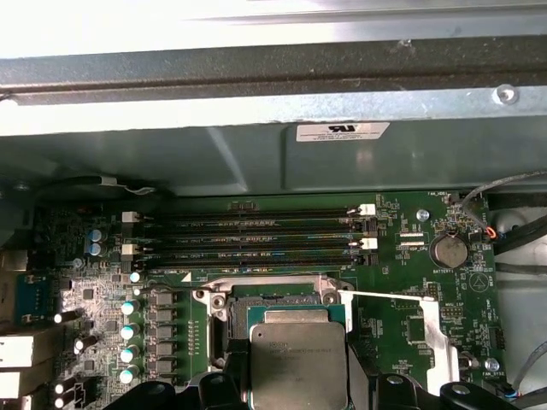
Tell me if the round coin battery is wider than 1 cm. Answer yes or no. yes
How far is the cpu cover at (437, 333) from the green motherboard at (410, 223)? Estimated: 8 cm.
nearer the camera? the cpu cover or the green motherboard The cpu cover, I think.
